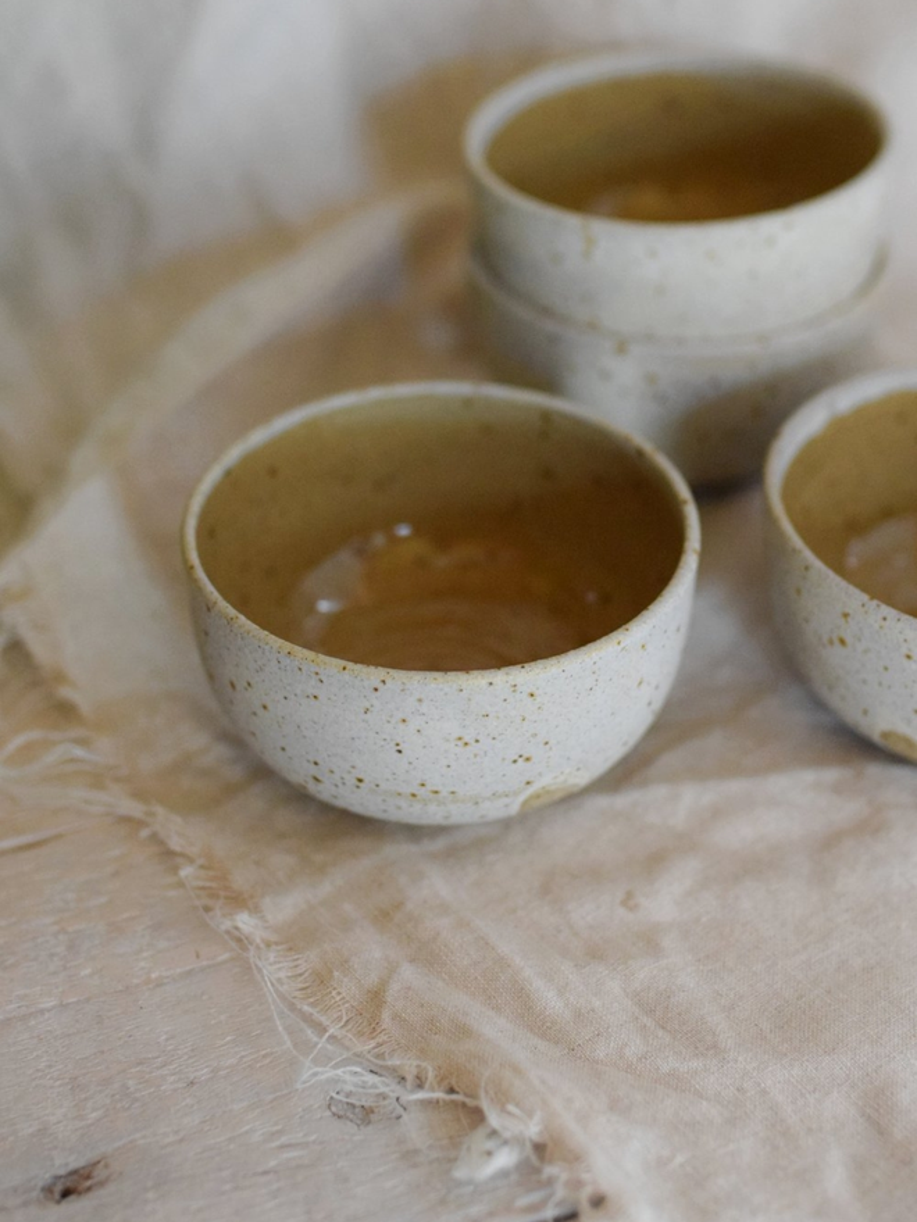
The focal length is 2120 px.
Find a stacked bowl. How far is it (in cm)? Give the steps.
Position in the image: (678, 243)
Endpoints: (470, 168), (870, 314)
Size in the image = sqrt((870 - 470)^2 + (314 - 168)^2) = 426 px
True size ≈ 12.2 cm
Distance = focal length * true size / size in the image = 2120 * 12.2 / 426 = 60.7 cm
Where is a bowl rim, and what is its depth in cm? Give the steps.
Position in the image: (435, 389)
Endpoints: (185, 522), (698, 522)
Size in the image = 698 - 185 = 513 px
True size ≈ 12.9 cm
Distance = focal length * true size / size in the image = 2120 * 12.9 / 513 = 53.3 cm
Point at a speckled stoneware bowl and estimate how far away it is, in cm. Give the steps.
Position in the image: (438, 708)
Endpoints: (192, 583), (688, 617)
Size in the image = sqrt((688 - 192)^2 + (617 - 583)^2) = 497 px
True size ≈ 12.1 cm
Distance = focal length * true size / size in the image = 2120 * 12.1 / 497 = 51.6 cm
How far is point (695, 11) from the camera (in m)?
0.716
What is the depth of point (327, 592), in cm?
58.8
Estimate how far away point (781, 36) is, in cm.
71.9
